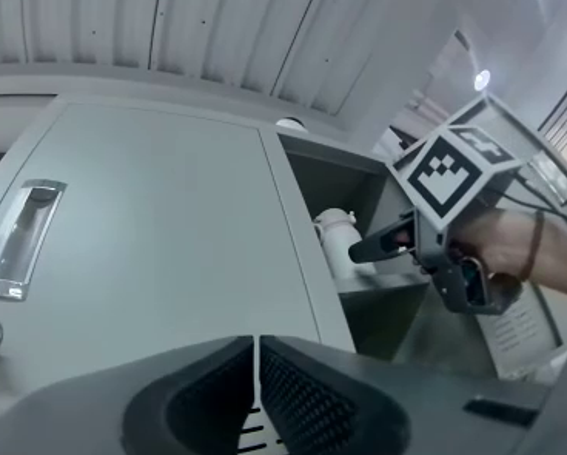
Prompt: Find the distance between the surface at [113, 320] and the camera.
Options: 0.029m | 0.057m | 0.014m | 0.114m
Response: 0.114m

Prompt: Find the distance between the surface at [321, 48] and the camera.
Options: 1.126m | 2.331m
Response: 1.126m

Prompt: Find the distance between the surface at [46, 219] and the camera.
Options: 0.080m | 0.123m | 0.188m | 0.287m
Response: 0.123m

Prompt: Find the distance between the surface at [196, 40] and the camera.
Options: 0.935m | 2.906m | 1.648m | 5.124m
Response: 0.935m

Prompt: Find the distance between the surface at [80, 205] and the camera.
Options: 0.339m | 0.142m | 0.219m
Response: 0.142m

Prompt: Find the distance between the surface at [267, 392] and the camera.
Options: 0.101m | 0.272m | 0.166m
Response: 0.101m

